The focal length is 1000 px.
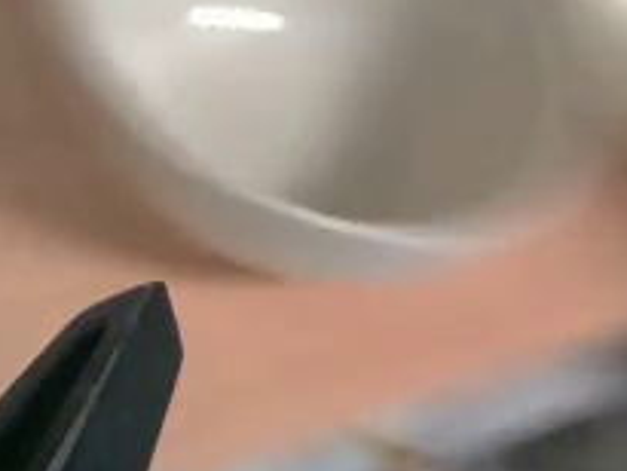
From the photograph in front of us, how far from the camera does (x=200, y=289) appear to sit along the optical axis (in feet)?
0.87

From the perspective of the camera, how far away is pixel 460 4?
0.32m

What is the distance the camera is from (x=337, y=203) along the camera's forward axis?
295mm

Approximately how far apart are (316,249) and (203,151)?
0.203ft

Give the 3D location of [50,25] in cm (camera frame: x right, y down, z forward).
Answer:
(-7.1, -5.7, 30.1)

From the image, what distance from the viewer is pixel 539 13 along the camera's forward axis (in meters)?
0.30

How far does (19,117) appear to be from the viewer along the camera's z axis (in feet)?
0.92

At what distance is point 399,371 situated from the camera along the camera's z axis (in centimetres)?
27.0

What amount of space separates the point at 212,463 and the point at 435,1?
165 millimetres

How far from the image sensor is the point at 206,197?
242 mm

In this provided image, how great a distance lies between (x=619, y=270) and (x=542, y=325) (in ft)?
0.14

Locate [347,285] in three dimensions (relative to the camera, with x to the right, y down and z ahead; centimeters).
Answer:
(1.1, 1.4, 28.0)

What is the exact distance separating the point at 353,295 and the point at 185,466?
69mm

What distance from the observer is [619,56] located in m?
0.38

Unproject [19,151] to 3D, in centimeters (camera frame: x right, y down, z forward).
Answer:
(-7.3, -2.1, 27.4)

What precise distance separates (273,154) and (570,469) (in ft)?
2.35

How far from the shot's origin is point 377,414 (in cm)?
26.2
